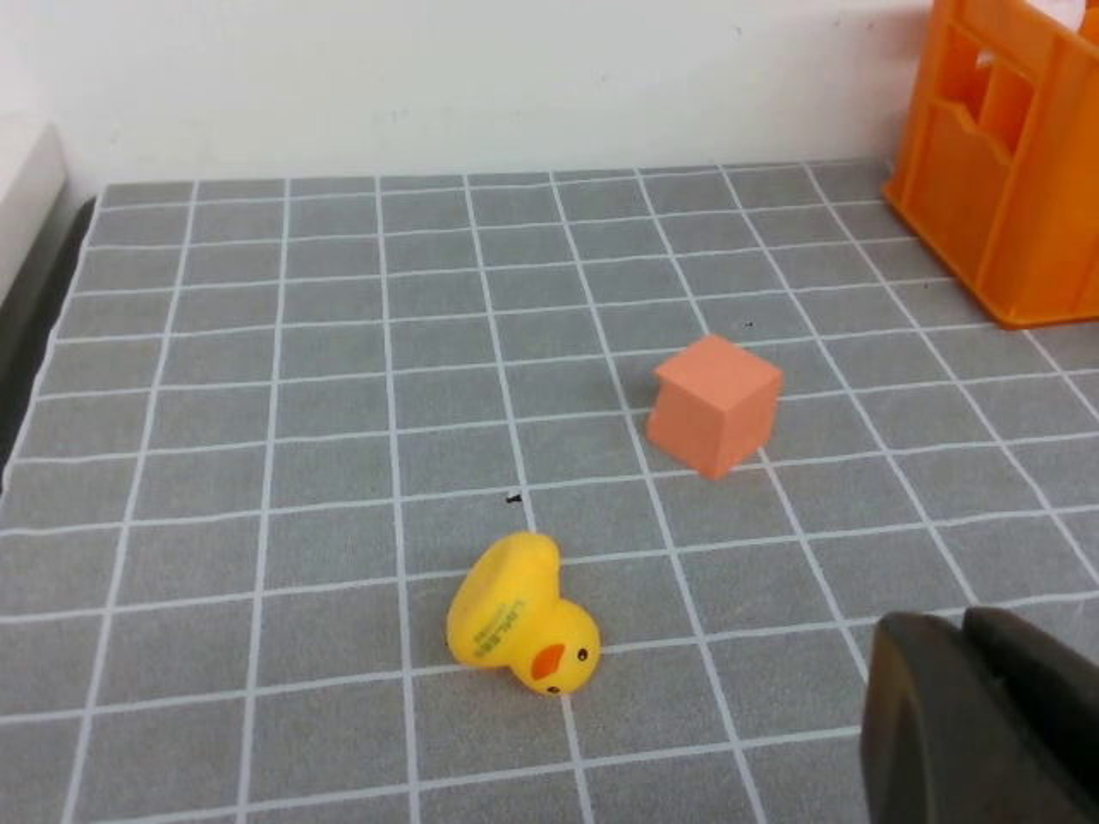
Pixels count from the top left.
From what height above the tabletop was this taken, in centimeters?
28.8 cm
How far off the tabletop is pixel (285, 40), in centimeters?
7.9 cm
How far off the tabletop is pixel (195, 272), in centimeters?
0.0 cm
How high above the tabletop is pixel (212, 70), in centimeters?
6.3 cm
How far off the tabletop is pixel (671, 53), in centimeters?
6.8 cm
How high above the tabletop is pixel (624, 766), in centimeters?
0.0 cm
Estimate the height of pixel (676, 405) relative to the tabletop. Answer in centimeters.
2.6 cm
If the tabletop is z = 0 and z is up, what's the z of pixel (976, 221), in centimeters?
3.7 cm
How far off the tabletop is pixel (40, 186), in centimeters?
1.6 cm
